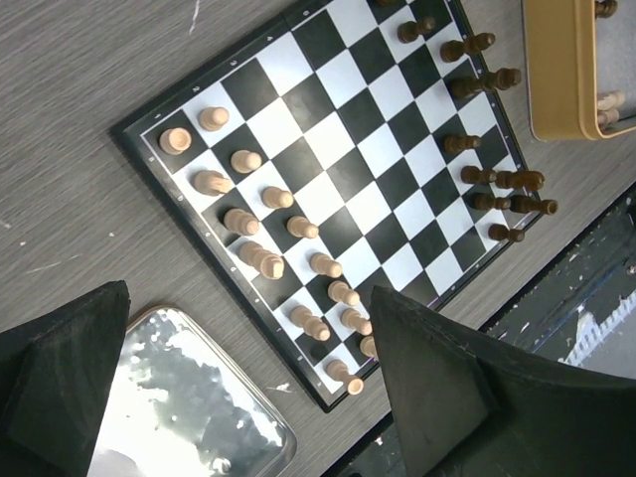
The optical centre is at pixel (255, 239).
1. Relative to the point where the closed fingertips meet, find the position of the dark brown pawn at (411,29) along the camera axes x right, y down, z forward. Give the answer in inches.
(4.8, -7.0, 6.8)
